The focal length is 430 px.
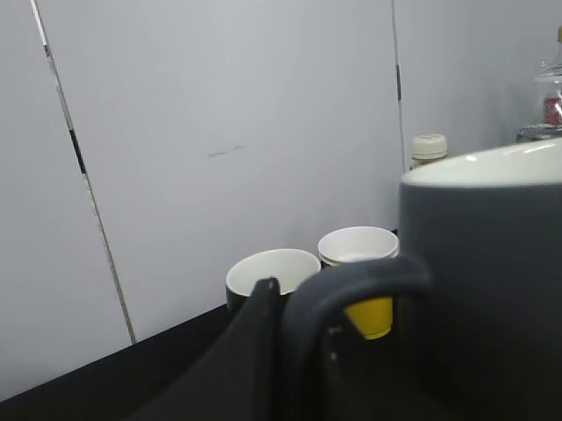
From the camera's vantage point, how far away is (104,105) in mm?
407

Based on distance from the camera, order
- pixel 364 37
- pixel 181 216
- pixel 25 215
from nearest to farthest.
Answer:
pixel 25 215 < pixel 181 216 < pixel 364 37

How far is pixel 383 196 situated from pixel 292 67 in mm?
223

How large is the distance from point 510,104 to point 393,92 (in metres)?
0.257

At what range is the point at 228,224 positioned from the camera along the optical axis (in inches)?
19.29

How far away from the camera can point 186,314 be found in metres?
0.480

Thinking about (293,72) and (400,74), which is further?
(400,74)

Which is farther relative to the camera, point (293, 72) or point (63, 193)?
point (293, 72)

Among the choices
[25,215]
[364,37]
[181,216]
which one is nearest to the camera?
[25,215]

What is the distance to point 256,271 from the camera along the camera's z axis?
396 mm

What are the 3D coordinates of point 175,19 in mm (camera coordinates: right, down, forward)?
(-104, -172, 427)

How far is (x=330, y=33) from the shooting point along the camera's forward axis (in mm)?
516

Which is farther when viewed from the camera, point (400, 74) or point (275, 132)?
point (400, 74)

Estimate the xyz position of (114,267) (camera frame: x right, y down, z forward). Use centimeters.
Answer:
(-16.7, 7.3, 43.5)

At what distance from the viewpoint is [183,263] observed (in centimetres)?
47.0

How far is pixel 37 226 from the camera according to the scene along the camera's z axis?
394 mm

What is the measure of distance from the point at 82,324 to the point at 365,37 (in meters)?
0.455

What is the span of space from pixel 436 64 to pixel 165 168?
0.405m

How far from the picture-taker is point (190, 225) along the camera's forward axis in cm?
46.7

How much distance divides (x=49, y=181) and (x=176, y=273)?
155 mm

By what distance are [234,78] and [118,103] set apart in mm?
124

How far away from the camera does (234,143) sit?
0.477 metres

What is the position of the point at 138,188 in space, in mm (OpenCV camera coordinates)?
(-143, -7, 434)
